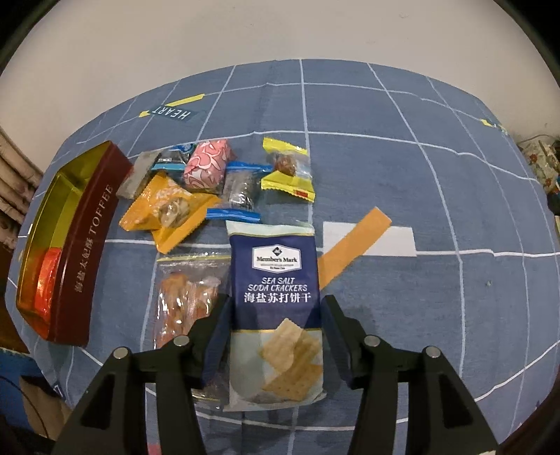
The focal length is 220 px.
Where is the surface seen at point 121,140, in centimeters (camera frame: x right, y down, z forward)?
(-25.9, -17.2, 26.3)

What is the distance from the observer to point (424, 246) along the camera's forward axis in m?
0.14

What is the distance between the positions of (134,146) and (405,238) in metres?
0.35

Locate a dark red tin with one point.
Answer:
(88, 245)

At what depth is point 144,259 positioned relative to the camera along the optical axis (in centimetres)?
16.2

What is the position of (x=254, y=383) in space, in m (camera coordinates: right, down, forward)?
(-0.011, 0.073, 0.094)

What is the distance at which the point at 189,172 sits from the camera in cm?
16.3

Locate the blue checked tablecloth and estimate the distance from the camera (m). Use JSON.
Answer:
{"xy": [455, 196], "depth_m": 0.147}

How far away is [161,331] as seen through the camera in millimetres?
117

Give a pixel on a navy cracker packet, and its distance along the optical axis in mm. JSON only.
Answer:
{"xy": [277, 301], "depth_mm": 108}

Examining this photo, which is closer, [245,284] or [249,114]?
[245,284]

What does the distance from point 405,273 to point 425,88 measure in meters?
0.34

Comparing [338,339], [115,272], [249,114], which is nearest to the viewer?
[338,339]

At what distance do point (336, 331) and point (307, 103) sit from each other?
0.808 feet

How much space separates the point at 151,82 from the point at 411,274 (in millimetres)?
569

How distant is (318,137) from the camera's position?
0.19 m

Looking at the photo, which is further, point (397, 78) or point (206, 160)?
point (397, 78)

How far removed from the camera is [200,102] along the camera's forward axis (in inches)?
10.17

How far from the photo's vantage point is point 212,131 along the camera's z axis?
219mm

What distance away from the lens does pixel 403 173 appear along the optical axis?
0.16m
